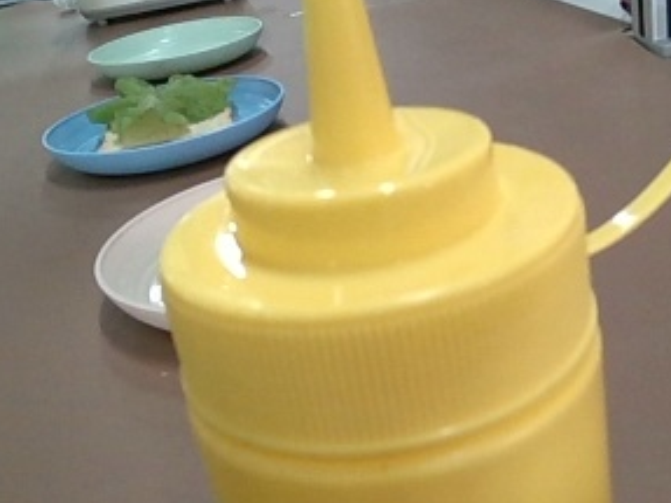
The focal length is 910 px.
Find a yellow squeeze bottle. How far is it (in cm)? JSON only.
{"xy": [382, 307], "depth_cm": 10.3}
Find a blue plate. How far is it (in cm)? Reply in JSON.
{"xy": [80, 143], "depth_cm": 73.0}
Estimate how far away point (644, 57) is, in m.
0.791
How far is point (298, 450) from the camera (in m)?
0.111
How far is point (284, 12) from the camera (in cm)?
124.9
